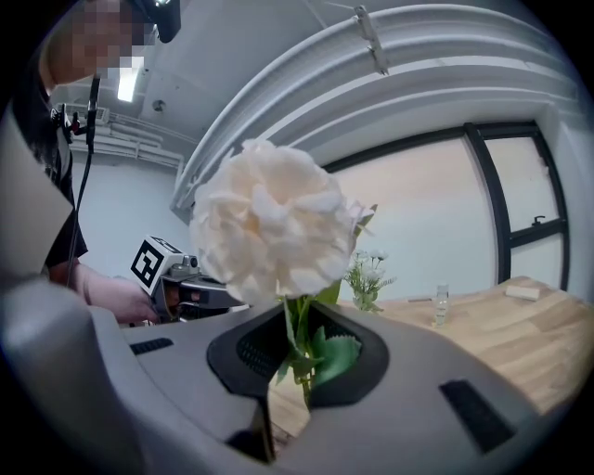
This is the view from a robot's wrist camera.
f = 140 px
Along the camera's viewing axis, the point at (303, 238) is 3.1 inches out.
The estimated depth of the point at (327, 254) from the camera is 3.3 inches.
The camera sees the point at (190, 191) at a depth of 64.7 inches.
Between the point at (386, 236) and the point at (236, 268), the lens is nearest to the point at (236, 268).
The point at (293, 143) and the point at (386, 236) sit about 41.6 inches from each other.
Along the camera's viewing axis, the point at (293, 143) is 41.6 inches out.
The range from the camera to the point at (231, 267) is 3.1 inches.
